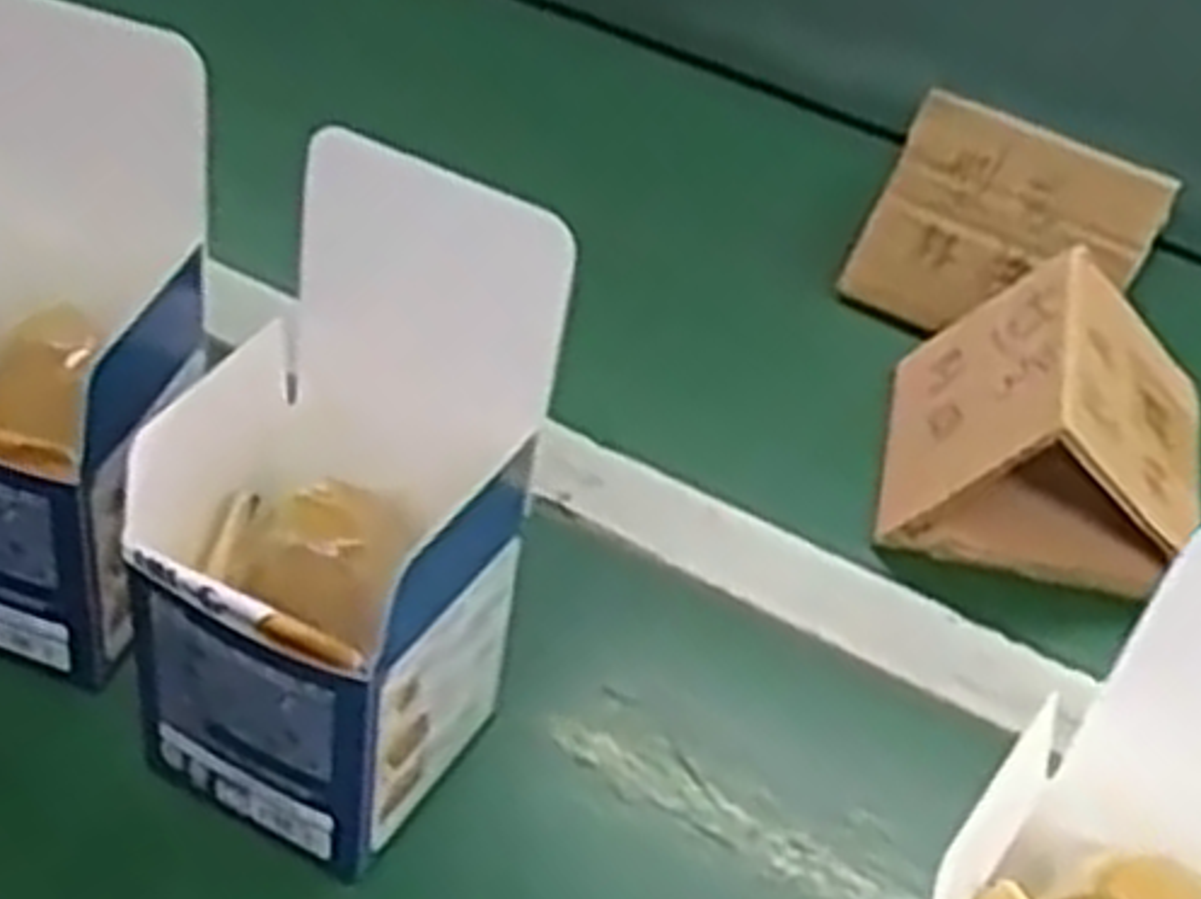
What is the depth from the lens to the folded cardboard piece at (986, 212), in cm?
69.0
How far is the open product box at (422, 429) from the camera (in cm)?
49.3
